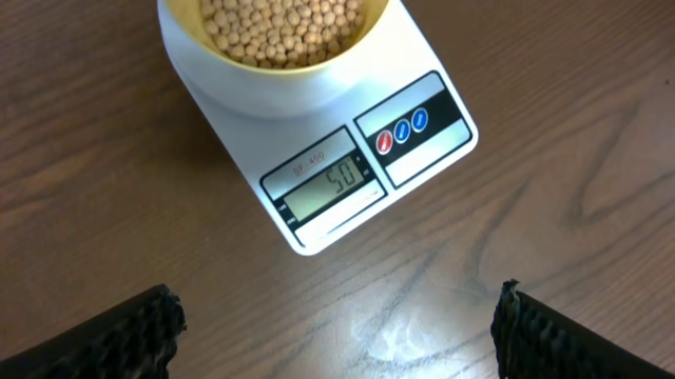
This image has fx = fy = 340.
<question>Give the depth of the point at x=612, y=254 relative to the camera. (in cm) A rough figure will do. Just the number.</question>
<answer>26</answer>
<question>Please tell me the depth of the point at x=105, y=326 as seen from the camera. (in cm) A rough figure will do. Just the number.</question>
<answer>7</answer>
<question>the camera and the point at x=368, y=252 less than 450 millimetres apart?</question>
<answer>yes</answer>
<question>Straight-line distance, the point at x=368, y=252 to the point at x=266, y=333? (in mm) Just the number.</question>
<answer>90</answer>
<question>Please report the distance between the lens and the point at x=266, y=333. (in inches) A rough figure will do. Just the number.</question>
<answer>9</answer>
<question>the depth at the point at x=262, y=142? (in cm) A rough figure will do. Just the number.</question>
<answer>22</answer>
